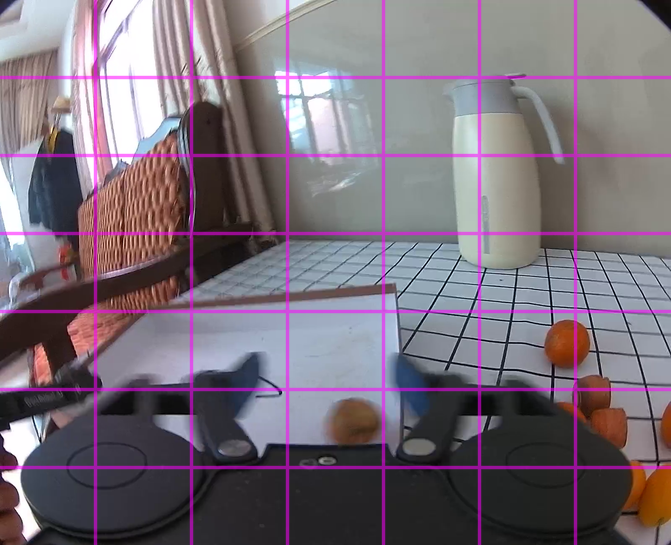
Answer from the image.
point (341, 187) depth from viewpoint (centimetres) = 64.9
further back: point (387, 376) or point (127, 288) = point (127, 288)
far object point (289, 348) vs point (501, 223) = point (501, 223)
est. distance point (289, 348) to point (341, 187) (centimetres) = 43.7
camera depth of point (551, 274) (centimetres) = 34.7
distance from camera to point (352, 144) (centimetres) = 59.3
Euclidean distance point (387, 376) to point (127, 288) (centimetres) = 49.4
